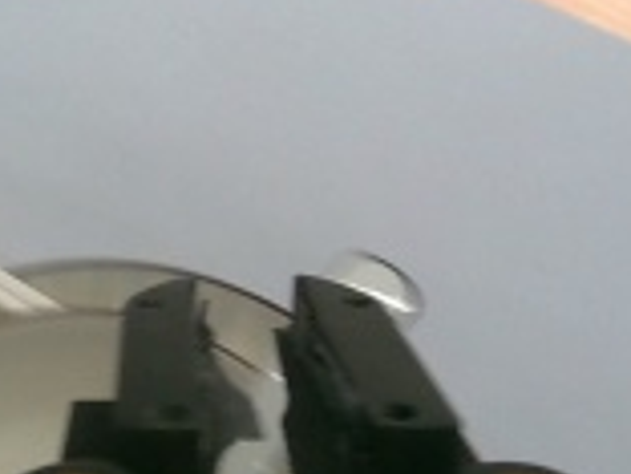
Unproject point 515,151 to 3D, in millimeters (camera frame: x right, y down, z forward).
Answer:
(72, -31, 343)

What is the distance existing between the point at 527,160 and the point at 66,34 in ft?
0.586

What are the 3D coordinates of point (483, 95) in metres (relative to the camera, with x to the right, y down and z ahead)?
(0.063, -0.054, 0.358)

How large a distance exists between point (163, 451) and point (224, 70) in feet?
0.907

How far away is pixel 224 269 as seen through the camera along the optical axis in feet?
0.938

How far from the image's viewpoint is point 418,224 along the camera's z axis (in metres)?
0.314

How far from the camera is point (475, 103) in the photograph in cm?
35.4

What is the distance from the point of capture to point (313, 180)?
12.42 inches

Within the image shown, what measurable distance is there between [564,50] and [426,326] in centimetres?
15.2

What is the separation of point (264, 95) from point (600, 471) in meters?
0.172

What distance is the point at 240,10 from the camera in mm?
358

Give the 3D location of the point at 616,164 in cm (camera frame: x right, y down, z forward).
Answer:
(11.0, -2.6, 35.1)

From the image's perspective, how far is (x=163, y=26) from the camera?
344mm

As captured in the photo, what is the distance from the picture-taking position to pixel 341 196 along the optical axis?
31.4 cm

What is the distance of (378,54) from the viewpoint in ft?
1.177

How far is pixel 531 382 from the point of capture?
28.8 cm

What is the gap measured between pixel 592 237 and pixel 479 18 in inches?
4.31

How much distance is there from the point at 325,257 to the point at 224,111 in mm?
70
